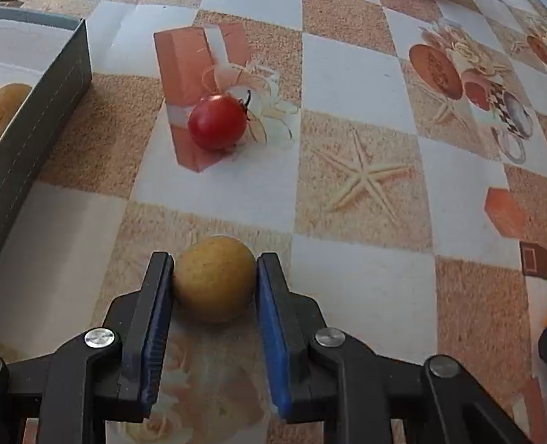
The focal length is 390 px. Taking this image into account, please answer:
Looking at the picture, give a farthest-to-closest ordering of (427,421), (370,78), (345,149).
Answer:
(370,78) → (345,149) → (427,421)

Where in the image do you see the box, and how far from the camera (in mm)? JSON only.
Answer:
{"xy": [22, 142], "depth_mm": 111}

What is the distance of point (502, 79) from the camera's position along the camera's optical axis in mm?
244

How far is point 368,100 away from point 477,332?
0.13 metres

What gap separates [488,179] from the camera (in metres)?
0.19

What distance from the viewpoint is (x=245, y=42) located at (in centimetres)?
19.1

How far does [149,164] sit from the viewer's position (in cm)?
14.5

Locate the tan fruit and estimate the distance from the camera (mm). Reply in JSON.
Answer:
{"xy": [215, 285], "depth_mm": 109}

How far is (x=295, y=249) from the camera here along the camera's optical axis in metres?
0.14

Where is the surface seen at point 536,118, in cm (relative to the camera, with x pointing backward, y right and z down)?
(-23.3, 20.2, -6.7)

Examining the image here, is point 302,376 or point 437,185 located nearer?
point 302,376

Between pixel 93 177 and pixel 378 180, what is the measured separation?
0.396 feet

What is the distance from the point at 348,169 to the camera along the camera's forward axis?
167 mm

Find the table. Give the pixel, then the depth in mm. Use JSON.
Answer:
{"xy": [354, 92], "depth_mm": 192}

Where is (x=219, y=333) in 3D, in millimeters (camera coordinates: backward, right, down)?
(-124, -17, 37)

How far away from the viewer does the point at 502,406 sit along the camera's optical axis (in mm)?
132

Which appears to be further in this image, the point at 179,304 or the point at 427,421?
the point at 179,304

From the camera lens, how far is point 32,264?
0.12 metres

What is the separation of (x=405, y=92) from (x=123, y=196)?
0.531ft

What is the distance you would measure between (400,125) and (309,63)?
0.193ft
